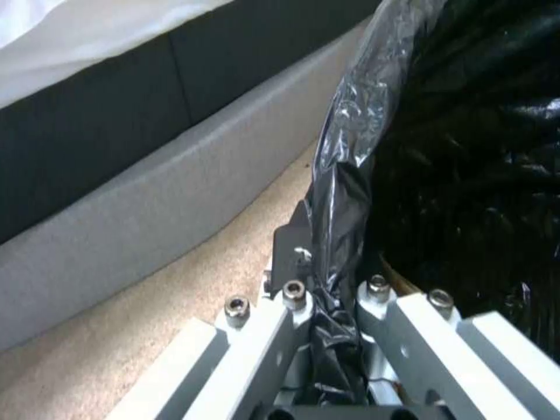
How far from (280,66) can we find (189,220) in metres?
0.300

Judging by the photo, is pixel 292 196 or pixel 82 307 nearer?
pixel 82 307

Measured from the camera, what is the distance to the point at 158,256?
54.8cm

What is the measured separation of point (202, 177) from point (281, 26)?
0.272 m

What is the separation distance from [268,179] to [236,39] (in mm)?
246

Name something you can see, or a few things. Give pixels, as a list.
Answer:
- bag liner (340, 221)

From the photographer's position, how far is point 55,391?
45.5 centimetres

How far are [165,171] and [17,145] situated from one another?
0.185 metres

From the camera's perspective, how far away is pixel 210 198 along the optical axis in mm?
559

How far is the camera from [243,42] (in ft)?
1.688

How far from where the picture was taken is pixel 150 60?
42.0 cm

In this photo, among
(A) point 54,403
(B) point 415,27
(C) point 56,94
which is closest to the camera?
(B) point 415,27

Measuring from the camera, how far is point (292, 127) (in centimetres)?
66.6

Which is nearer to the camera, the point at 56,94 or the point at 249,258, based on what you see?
the point at 56,94

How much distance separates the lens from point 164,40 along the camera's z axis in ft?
1.399

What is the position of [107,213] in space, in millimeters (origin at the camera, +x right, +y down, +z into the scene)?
(-270, 0, 448)

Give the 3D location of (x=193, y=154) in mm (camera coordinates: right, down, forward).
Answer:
(-146, -76, 494)

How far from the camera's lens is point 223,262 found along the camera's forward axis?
56.8 cm
